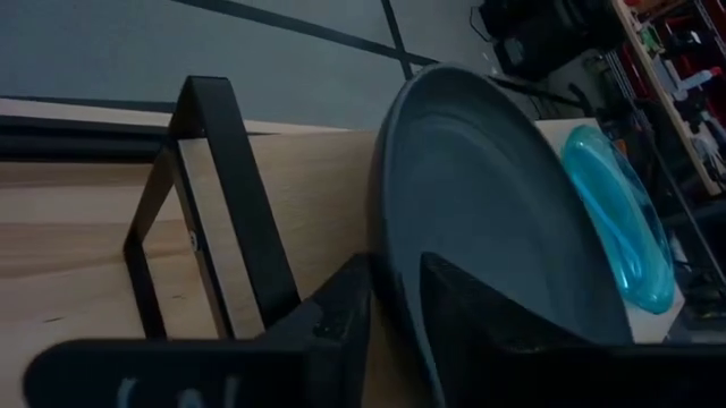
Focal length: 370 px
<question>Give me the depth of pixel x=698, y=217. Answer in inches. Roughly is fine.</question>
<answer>91 inches</answer>
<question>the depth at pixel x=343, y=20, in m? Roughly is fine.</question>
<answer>1.85 meters</answer>
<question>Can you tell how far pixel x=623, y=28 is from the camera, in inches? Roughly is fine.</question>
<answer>96 inches</answer>
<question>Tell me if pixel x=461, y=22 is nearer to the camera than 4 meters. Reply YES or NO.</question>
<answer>YES</answer>
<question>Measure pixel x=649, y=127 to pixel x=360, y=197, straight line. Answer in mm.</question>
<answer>3055 millimeters</answer>
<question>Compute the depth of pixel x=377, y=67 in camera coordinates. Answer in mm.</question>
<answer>1872 millimeters</answer>
